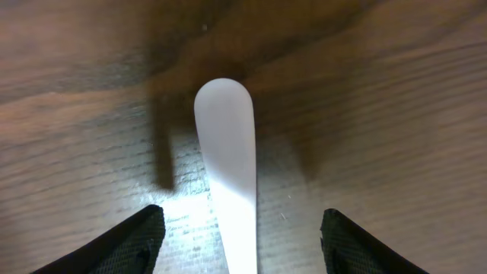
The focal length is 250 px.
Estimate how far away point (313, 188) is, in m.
0.113
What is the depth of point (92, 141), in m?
0.102
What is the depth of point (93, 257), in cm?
6.1
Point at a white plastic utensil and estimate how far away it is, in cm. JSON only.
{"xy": [224, 109], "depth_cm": 9.9}
